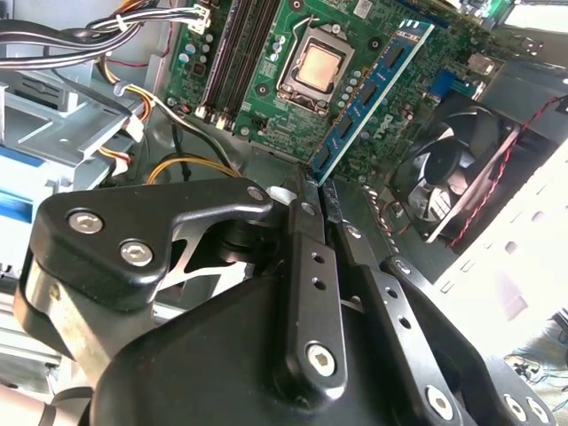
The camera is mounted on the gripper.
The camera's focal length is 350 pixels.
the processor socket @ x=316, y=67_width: 4.8 cm.
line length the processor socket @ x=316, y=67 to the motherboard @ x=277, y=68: 3.5 cm.
